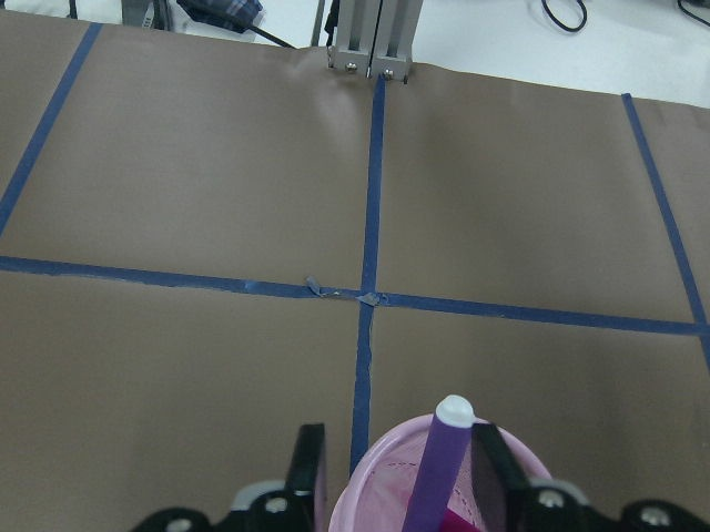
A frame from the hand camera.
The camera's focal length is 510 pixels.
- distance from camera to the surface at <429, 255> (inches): 15
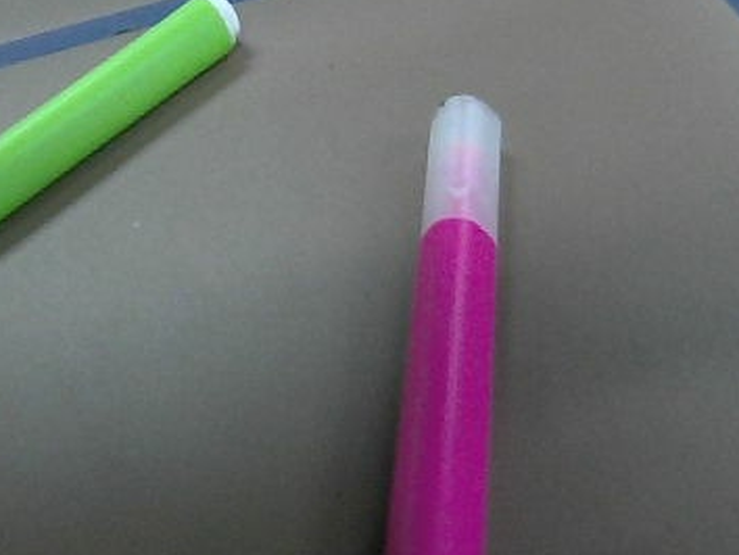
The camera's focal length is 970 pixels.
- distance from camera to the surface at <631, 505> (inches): 7
